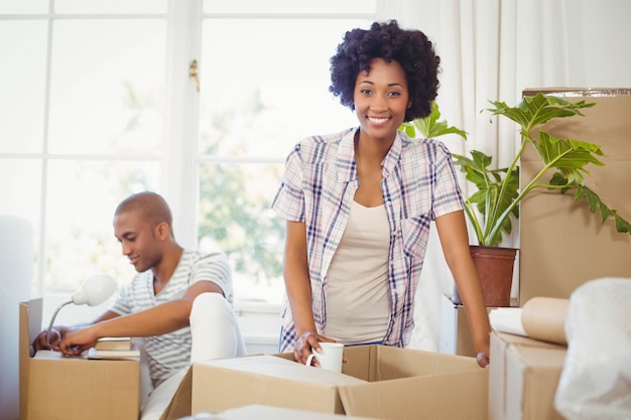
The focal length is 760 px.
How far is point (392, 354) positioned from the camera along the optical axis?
1.27m

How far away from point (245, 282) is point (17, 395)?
0.97 metres

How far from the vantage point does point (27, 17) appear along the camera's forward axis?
119 inches

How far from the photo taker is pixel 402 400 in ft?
3.05

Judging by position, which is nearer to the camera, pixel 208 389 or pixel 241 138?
pixel 208 389

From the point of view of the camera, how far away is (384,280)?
5.57 ft

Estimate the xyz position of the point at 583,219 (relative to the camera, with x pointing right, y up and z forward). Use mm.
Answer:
(725, -25, 2064)

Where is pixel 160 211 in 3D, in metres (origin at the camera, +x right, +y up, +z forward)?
(-0.45, 0.00, 2.21)

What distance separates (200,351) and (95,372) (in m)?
0.24

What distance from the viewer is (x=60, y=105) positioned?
9.92 feet

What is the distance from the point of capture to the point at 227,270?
211 cm

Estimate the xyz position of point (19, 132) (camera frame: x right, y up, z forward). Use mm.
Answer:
(-1175, 308, 3027)

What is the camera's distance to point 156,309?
1905 millimetres

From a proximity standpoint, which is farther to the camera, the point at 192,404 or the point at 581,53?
the point at 581,53

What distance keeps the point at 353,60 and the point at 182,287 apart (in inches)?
31.5

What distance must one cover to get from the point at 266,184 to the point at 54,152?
854 mm

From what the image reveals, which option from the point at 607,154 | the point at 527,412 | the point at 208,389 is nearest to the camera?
the point at 527,412

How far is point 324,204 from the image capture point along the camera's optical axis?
1669 mm

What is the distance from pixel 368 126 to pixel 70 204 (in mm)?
1740

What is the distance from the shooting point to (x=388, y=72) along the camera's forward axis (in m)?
1.67

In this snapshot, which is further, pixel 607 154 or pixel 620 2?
pixel 620 2

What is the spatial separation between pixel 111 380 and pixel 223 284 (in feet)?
1.80

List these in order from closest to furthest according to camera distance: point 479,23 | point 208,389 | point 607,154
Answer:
point 208,389 < point 607,154 < point 479,23
